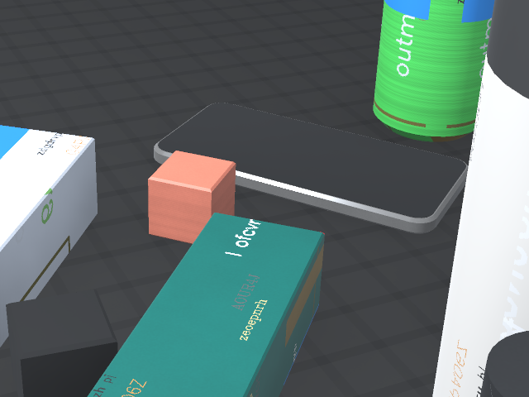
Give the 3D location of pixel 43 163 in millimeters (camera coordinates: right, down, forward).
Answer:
(-92, -15, 432)

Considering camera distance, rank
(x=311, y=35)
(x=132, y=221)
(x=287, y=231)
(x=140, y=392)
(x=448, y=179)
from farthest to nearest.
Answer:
1. (x=311, y=35)
2. (x=448, y=179)
3. (x=132, y=221)
4. (x=287, y=231)
5. (x=140, y=392)

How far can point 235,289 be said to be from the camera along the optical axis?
0.36 meters

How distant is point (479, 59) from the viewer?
0.53 m

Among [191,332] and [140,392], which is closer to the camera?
[140,392]

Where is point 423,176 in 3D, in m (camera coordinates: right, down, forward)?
(0.077, -0.011, 0.503)

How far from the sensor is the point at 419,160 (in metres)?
0.52

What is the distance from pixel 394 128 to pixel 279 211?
0.10m

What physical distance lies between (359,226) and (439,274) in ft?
0.16

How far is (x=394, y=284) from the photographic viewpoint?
1.424 ft

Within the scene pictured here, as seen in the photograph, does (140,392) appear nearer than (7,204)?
Yes

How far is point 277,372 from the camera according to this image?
35.7cm

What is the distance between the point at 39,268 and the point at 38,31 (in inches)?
11.86

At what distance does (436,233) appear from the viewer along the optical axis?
1.549 ft

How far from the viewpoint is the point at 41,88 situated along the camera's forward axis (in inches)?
23.47

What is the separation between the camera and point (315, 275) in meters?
0.40
